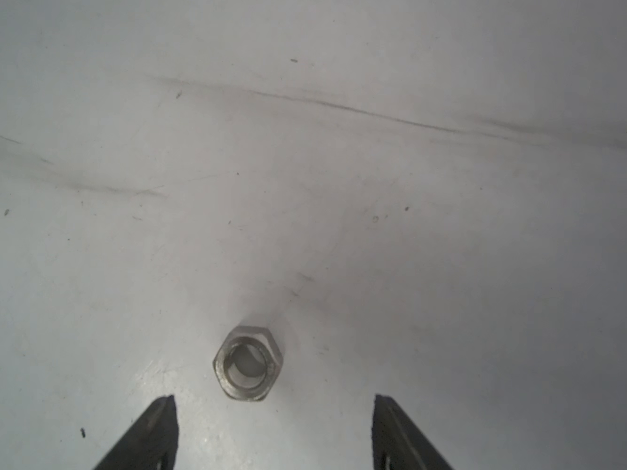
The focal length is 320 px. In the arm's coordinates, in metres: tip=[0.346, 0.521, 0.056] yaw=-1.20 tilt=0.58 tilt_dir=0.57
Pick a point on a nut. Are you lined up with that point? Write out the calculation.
Nut: at (249, 356)
Where the gripper would land: (290, 379)
Offset right in the image ~ -0.016 m
Offset up in the image ~ 0.008 m
Image right, in the arm's axes = (cos(yaw), sin(yaw)) = (cos(-1.20), sin(-1.20)) = (0.362, -0.932)
Image up, in the arm's axes = (-sin(yaw), cos(yaw)) = (0.932, 0.362)
Move = offset right * image right + offset up * image up = -0.016 * (0.362, -0.932) + 0.008 * (0.932, 0.362) = (0.002, 0.018) m
Target = tip + move = (0.346, 0.521) + (0.002, 0.018) = (0.348, 0.539) m
Length of the move = sqrt(0.002**2 + 0.018**2) = 0.018 m
Lined up (within 0.02 m)? 0.018 < 0.02, so yes
